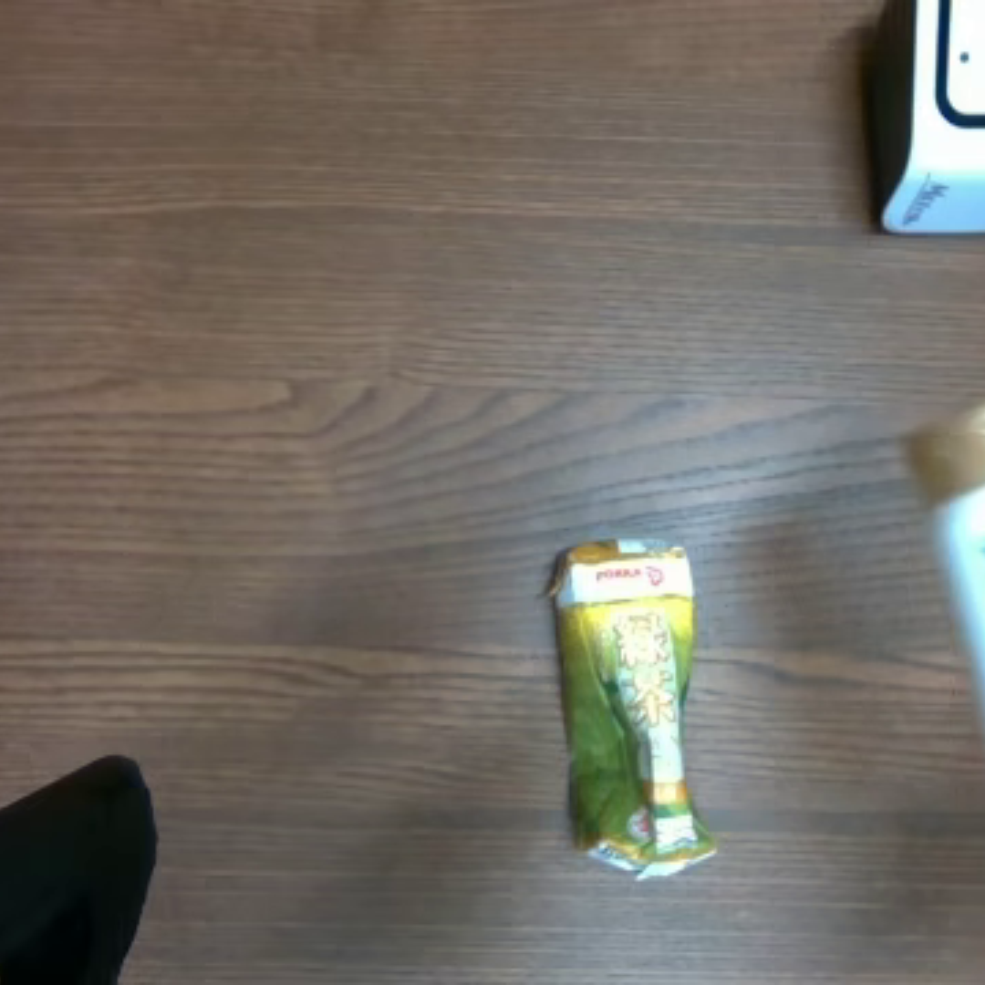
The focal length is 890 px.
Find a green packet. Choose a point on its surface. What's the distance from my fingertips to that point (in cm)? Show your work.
Where the fingertips would meet: pixel (595, 810), depth ≈ 9.5 cm
Green packet: pixel (627, 597), depth ≈ 37.1 cm
Forward = object depth - fingertip depth = 37.1 - 9.5 = 27.6 cm
Right of the fingertips ≈ 1.1 cm
Down from the fingertips ≈ 0.9 cm
Total distance = √(forward² + right² + down²) = √(27.6² + 1.1² + 0.9²) = 27.6 cm
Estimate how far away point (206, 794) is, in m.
0.388
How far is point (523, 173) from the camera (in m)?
0.440
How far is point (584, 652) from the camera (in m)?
0.376
